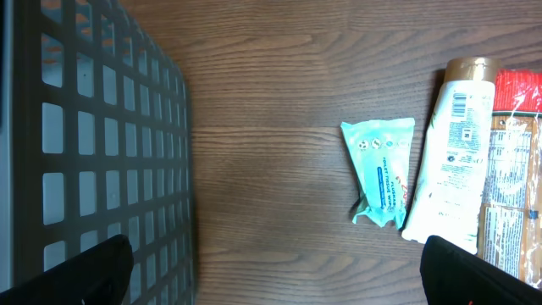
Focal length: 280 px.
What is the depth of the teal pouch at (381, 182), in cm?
32.3
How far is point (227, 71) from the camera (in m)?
0.375
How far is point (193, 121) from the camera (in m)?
0.381
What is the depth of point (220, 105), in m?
0.375
